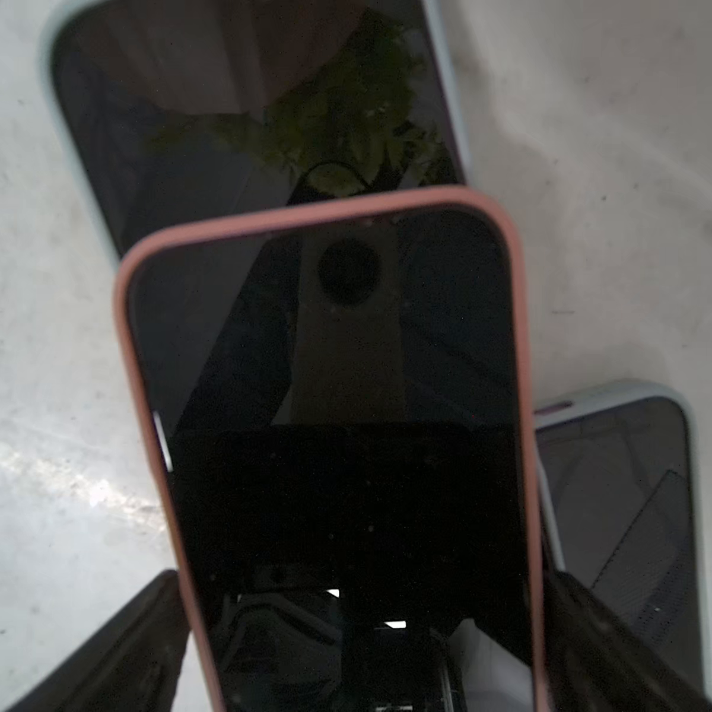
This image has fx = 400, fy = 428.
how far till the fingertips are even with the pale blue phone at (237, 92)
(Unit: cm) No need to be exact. 3 cm along the approach axis.
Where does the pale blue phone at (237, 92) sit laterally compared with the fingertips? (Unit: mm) 25 mm to the left, roughly.
